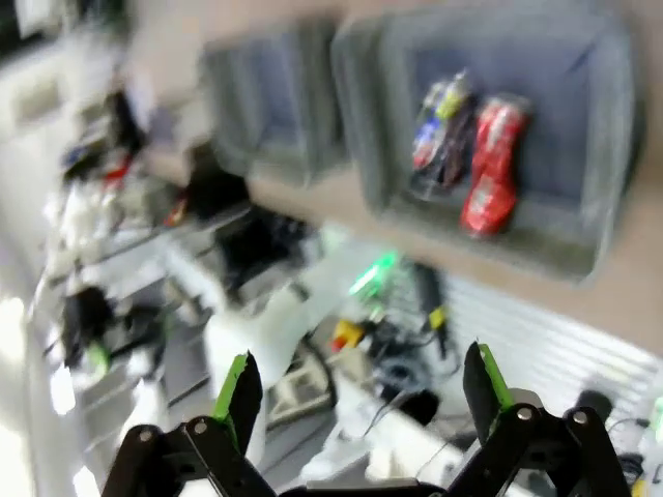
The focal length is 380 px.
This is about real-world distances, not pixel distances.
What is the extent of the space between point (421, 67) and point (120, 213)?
5.967 feet

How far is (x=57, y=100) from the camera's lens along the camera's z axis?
13.786ft

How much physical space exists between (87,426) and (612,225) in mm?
4424

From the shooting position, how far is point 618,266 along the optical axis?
0.30 m

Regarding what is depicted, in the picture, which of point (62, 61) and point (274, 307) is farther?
point (62, 61)

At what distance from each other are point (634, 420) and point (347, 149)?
68.6 centimetres

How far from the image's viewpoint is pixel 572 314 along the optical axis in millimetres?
376

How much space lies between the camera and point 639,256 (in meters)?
0.28

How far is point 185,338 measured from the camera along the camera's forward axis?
4350 mm

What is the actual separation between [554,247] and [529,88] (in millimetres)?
157

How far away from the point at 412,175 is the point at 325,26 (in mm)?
225

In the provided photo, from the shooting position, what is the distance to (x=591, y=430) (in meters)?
0.08

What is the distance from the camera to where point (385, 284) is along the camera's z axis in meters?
0.86

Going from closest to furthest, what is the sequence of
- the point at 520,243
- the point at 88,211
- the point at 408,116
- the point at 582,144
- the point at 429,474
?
the point at 582,144, the point at 520,243, the point at 408,116, the point at 429,474, the point at 88,211

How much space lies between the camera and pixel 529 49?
0.895 feet

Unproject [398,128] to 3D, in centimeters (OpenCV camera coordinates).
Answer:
(8.2, -15.3, 43.6)

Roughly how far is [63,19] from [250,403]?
541.2 cm

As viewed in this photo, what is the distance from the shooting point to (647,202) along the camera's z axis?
25.2 cm

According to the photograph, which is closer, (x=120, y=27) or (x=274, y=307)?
(x=274, y=307)

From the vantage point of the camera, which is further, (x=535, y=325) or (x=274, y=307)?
(x=274, y=307)

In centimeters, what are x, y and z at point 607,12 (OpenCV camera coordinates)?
(22.2, -19.5, 19.7)

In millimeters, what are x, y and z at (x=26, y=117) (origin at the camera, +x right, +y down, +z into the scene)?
(-4392, -2007, 3945)

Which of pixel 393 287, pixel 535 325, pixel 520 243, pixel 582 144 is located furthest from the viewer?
pixel 393 287
